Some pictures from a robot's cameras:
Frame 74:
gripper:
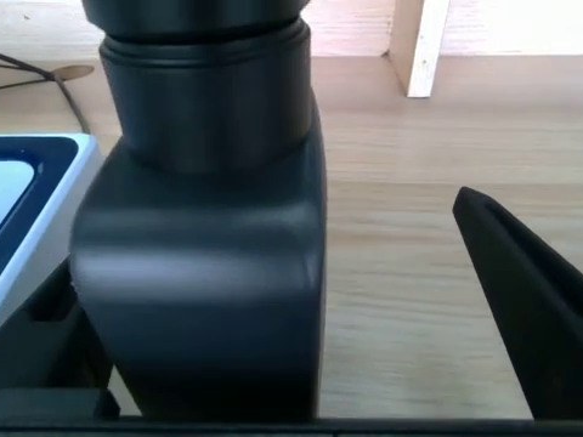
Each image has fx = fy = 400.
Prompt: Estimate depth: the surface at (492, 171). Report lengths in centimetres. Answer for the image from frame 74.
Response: 25.6 centimeters

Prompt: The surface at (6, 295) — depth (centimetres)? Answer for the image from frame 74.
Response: 9.7 centimeters

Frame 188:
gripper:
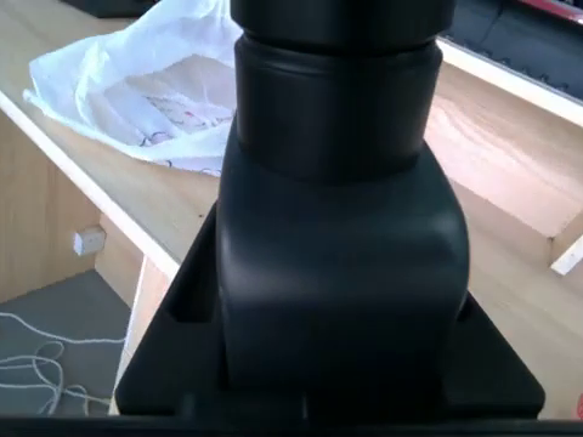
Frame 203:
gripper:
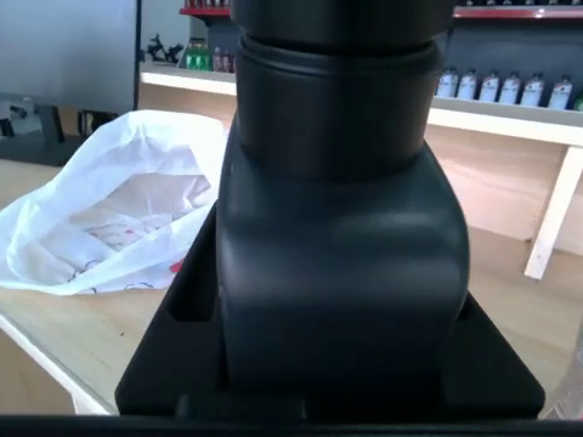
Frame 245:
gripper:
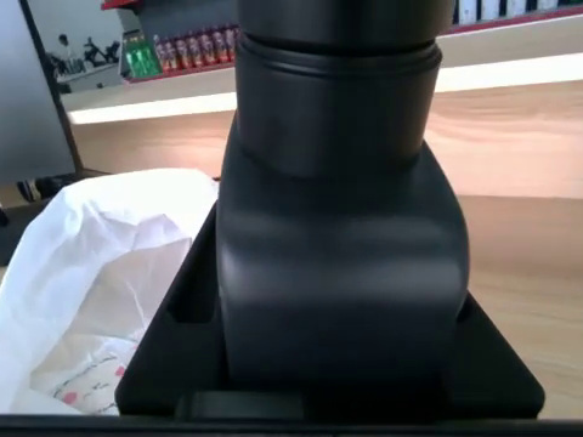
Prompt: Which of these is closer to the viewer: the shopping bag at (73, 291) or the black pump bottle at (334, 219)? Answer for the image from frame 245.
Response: the black pump bottle

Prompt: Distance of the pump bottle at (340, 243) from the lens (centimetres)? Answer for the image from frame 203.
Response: 6.0 centimeters

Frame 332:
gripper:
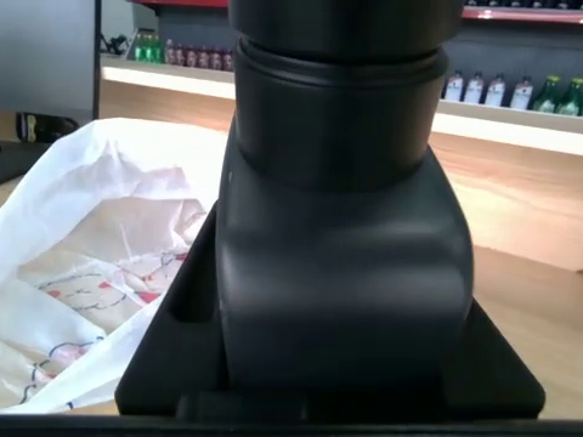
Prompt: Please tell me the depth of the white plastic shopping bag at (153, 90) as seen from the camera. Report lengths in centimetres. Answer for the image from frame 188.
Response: 52.8 centimeters

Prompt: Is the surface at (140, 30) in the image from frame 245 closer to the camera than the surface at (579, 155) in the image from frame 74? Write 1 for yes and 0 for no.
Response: 0

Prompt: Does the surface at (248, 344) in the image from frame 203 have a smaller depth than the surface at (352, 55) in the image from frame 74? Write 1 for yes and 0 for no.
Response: 1

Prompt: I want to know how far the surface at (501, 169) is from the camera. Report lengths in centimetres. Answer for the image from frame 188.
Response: 59.7 centimeters

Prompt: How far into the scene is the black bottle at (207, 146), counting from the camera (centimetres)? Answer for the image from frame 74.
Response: 5.9 centimeters

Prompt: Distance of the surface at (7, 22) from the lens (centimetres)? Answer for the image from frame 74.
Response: 36.8 centimeters

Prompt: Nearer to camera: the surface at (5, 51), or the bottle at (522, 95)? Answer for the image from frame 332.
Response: the surface at (5, 51)

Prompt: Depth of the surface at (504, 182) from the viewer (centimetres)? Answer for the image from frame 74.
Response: 24.7 centimeters

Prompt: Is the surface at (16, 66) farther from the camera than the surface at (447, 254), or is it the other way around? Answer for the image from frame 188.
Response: the surface at (16, 66)

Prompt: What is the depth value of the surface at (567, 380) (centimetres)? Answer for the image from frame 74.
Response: 7.8 centimeters

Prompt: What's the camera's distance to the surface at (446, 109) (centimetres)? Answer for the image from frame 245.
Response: 42.9 centimeters

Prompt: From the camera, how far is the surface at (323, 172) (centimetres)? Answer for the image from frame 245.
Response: 6.5 centimeters

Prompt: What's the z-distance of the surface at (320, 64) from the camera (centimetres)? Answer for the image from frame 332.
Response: 5.7 centimeters

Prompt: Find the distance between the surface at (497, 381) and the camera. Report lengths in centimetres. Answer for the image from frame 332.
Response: 7.3 centimeters

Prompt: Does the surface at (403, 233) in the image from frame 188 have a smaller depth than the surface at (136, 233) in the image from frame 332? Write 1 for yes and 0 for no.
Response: 1

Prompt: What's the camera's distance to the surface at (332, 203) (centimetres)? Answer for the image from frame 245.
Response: 6.3 centimeters

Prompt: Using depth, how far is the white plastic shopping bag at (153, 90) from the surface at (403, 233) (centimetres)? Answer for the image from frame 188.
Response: 53.7 centimeters

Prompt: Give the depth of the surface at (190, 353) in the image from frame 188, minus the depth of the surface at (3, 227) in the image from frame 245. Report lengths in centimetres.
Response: -59.9 centimeters

